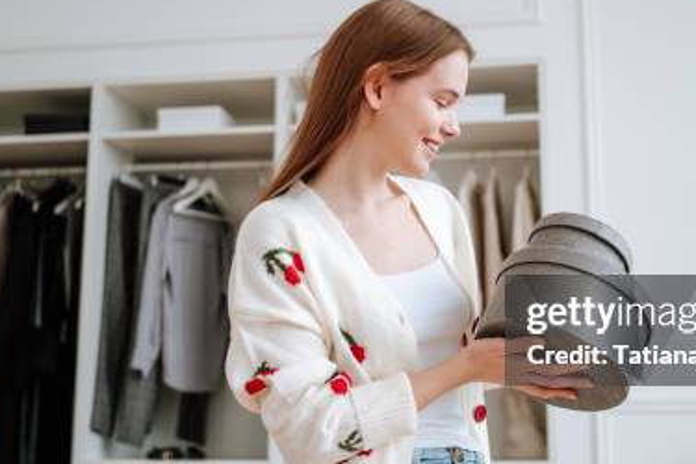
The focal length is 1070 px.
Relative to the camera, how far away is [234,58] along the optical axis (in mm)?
3714

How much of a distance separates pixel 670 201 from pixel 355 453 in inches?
95.2

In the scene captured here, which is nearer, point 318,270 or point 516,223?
point 318,270

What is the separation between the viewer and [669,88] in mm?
3435

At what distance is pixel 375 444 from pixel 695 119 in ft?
8.35

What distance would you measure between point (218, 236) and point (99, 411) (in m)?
0.70

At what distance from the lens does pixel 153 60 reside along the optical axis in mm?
3776

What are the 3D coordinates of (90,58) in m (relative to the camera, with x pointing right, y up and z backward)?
(-0.92, 0.62, -3.83)

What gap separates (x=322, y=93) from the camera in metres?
1.37

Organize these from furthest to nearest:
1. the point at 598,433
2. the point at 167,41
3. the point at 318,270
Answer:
the point at 167,41, the point at 598,433, the point at 318,270

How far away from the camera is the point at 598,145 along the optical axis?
3.40 m

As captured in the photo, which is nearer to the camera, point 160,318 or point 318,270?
point 318,270

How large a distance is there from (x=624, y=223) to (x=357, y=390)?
2347mm

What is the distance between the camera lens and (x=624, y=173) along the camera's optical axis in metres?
3.40

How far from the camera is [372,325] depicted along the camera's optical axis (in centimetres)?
127

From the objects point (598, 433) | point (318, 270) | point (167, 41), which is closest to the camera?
point (318, 270)

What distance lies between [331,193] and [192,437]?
8.21ft

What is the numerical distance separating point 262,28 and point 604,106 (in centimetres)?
121

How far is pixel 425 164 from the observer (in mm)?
1330

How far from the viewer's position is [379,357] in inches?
50.0

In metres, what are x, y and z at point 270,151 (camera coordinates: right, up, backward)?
(-0.29, 0.30, -3.97)

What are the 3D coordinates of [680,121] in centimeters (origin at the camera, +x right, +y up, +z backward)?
(108, 36, -341)

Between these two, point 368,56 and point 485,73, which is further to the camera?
point 485,73
